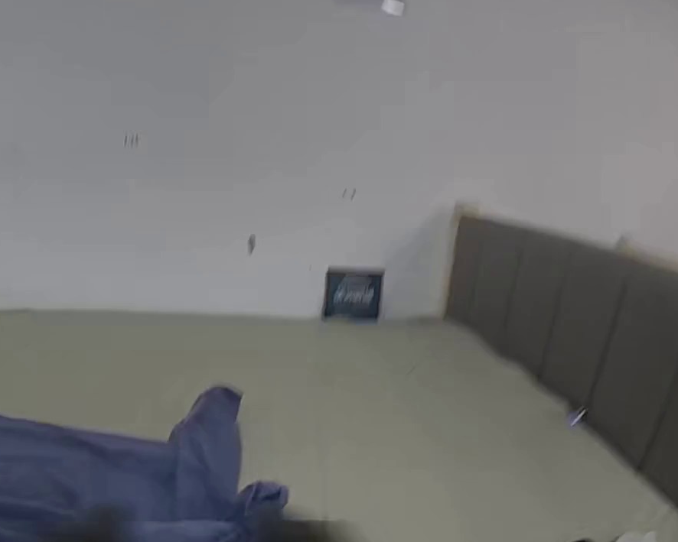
[request] Let me check the distance from pixel [501, 56] to pixel [69, 215].
(A) 5195 mm (B) 1436 mm (C) 2731 mm (D) 9882 mm
[reply] (B) 1436 mm
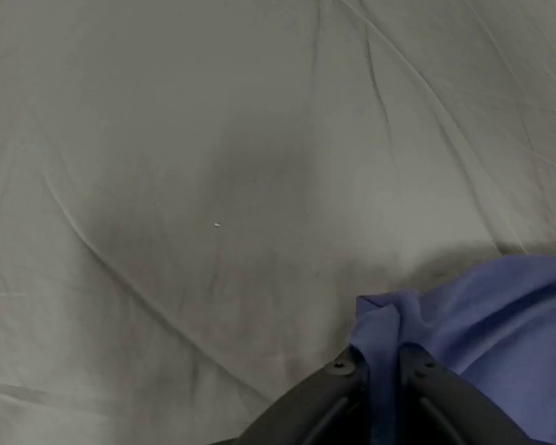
[request] Let me check the distance from pixel [516, 386] to pixel [301, 37].
(A) 234 mm (B) 927 mm (C) 466 mm (D) 1846 mm
[reply] (A) 234 mm
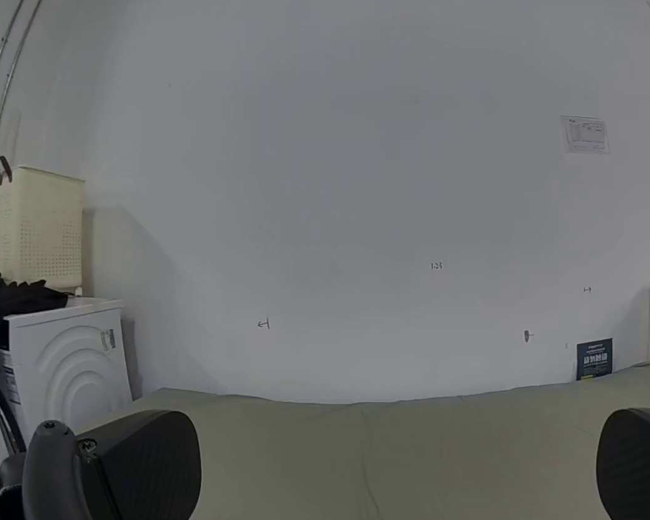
[request] Let me check the distance from pixel [510, 17] to pixel [584, 134].
(A) 950 mm (B) 632 mm
[reply] (B) 632 mm
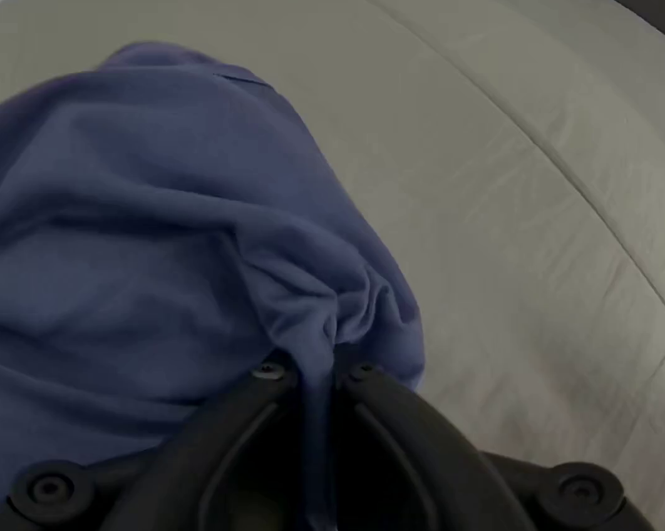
[request] Let me check the distance from pixel [173, 176] to pixel [608, 115].
(A) 307 mm (B) 573 mm (C) 1069 mm
[reply] (A) 307 mm
